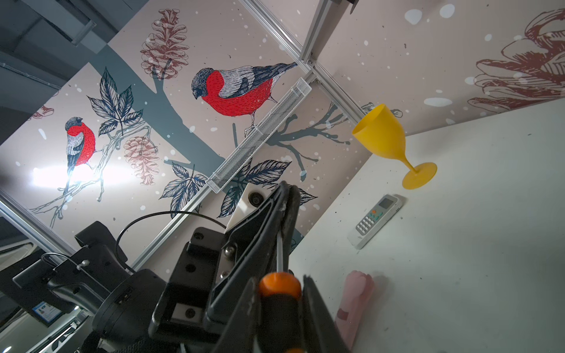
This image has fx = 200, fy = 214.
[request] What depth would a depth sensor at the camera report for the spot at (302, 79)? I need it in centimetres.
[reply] approximately 64.6 centimeters
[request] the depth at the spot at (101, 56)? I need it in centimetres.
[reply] approximately 68.4 centimeters
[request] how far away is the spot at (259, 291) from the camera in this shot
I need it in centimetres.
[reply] approximately 8.5 centimeters
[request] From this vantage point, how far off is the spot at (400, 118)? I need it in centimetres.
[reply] approximately 63.8 centimeters
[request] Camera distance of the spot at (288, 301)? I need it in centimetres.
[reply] approximately 7.9 centimeters
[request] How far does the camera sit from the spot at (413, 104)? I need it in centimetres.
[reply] approximately 56.2 centimeters
